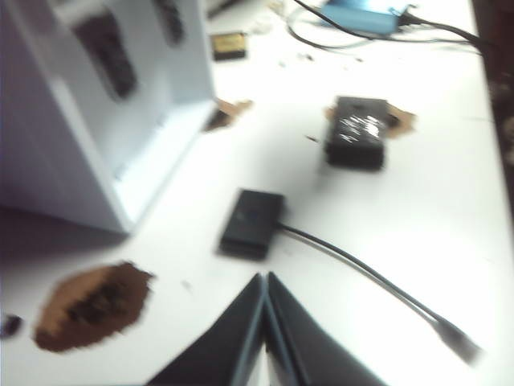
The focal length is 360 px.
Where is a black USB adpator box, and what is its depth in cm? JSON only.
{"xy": [250, 228], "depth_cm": 34.4}
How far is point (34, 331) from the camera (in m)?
0.327
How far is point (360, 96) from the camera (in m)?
0.520
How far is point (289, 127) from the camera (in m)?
0.477
